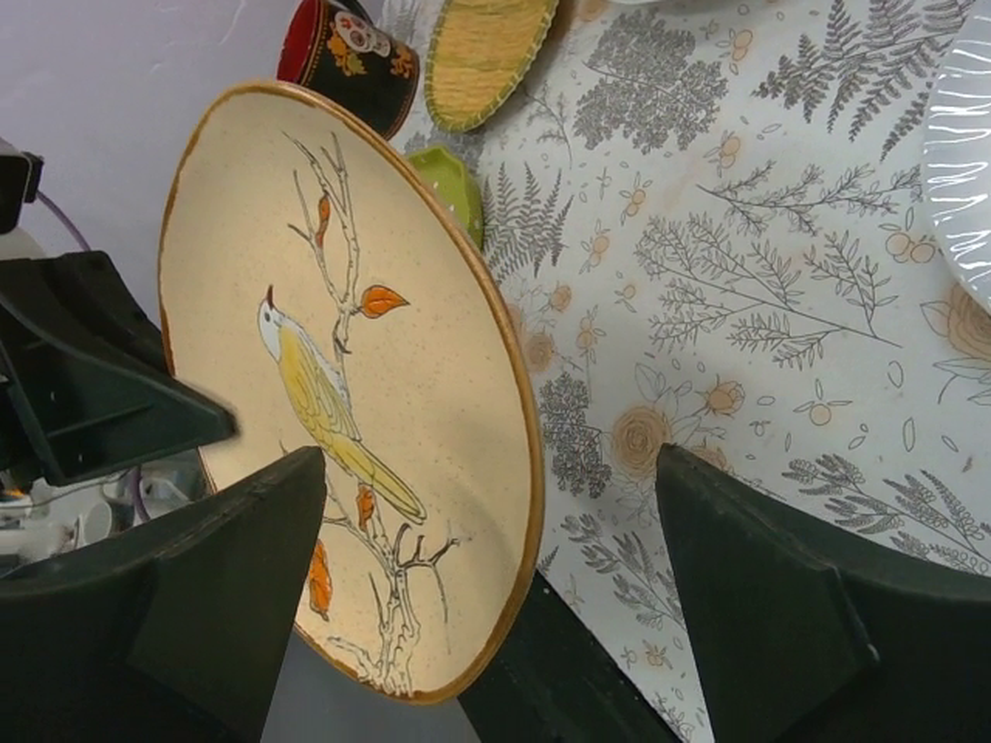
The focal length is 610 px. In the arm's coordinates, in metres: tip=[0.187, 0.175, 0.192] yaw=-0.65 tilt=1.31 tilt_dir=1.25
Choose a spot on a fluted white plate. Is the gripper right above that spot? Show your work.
Fluted white plate: pixel (957, 115)
Spot straight below the gripper: (491, 456)
Gap right in the picture ≈ 0.081 m
Gap up in the picture ≈ 0.123 m
Picture right, in the arm's axes = (cos(yaw), sin(yaw)) = (cos(-0.65), sin(-0.65)) = (0.796, -0.605)
Picture up, in the arm's axes = (-sin(yaw), cos(yaw)) = (0.605, 0.796)
Move = gap right × picture right + gap up × picture up = 0.081 × (0.796, -0.605) + 0.123 × (0.605, 0.796) = (0.139, 0.049) m
Target = tip + move = (0.187, 0.175) + (0.139, 0.049) = (0.326, 0.224) m
Distance to move = √(0.139² + 0.049²) = 0.147 m
Lined up (within 0.02 m)? 0.147 ≥ 0.02, so no
